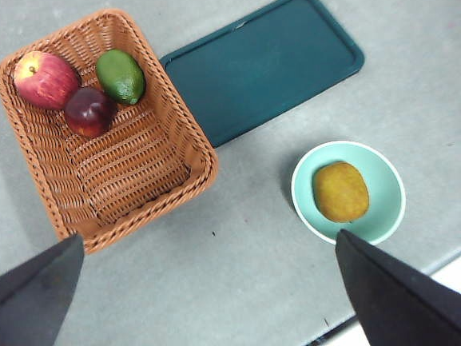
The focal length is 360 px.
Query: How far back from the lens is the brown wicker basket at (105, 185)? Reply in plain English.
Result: Measured from the camera, the brown wicker basket at (105, 185) is 18.5 inches away.
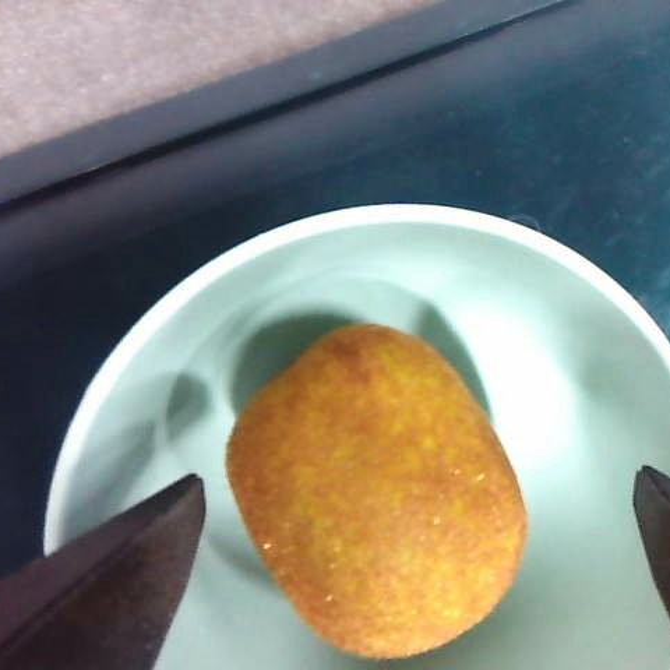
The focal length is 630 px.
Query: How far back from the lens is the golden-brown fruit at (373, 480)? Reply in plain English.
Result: Measured from the camera, the golden-brown fruit at (373, 480) is 4.8 inches away.
